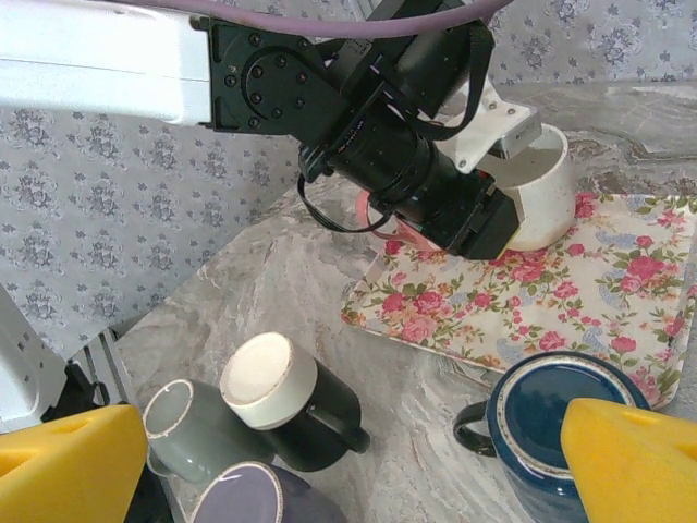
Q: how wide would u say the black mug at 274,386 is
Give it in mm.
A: about 72 mm
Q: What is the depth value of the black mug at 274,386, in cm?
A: about 31.0 cm
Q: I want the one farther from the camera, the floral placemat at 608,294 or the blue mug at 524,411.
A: the floral placemat
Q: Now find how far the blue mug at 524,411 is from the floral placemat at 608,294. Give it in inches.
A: about 6.8 in
